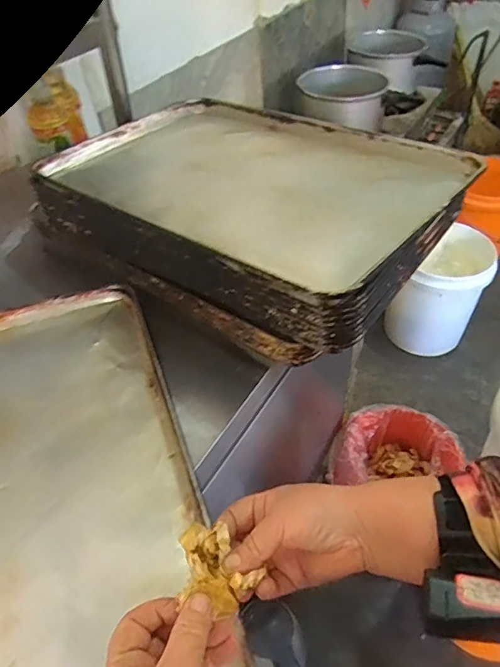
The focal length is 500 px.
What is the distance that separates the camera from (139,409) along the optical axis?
65.4cm

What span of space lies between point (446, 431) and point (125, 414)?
2.824 feet

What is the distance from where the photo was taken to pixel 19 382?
27.08 inches

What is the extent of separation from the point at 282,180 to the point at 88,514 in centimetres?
52.3

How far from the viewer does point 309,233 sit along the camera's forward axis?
646 mm

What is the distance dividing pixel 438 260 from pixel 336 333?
47.56 inches

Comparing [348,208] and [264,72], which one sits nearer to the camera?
[348,208]

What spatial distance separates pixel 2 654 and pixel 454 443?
1023mm

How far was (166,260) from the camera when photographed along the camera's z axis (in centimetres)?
70.0

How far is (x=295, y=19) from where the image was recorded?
1895mm

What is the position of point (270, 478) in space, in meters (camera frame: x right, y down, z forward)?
(0.055, 0.387, 1.342)

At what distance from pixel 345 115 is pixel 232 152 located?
118.5 cm

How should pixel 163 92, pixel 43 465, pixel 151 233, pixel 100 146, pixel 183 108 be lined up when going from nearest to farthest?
pixel 43 465 → pixel 151 233 → pixel 100 146 → pixel 183 108 → pixel 163 92

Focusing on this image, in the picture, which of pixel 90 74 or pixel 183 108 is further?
pixel 90 74

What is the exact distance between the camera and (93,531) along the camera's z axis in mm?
537

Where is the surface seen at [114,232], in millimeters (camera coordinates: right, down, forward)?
(-197, -147, 729)

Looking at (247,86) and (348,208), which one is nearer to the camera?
(348,208)

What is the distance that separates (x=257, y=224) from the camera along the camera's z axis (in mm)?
660

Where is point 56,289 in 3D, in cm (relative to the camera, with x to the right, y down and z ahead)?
(-31.9, -7.3, 82.6)

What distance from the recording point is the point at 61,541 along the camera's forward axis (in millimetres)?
529

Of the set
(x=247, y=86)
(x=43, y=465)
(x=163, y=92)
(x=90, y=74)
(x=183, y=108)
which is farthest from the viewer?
(x=247, y=86)

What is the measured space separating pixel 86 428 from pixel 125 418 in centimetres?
5.0

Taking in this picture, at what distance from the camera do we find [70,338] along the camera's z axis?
74.3 centimetres
